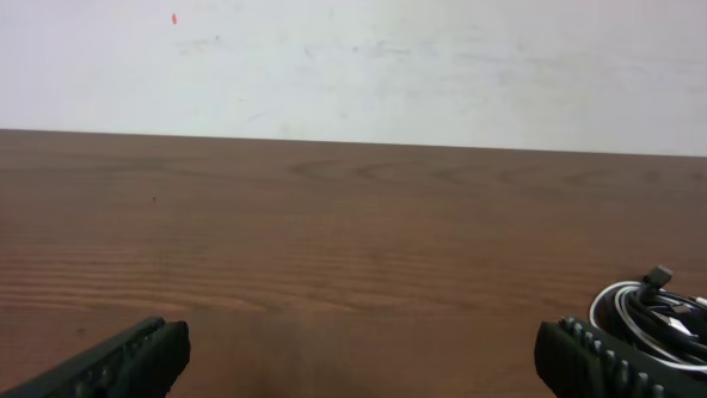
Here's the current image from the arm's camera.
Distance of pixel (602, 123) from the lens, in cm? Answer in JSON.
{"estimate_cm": 62.3}
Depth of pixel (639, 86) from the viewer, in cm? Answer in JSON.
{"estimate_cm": 59.4}
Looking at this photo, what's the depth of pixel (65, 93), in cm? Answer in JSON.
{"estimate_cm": 57.0}
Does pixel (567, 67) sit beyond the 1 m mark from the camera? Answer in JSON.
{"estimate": false}
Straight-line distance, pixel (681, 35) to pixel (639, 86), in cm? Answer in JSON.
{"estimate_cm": 8.3}
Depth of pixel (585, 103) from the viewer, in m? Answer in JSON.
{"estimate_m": 0.604}
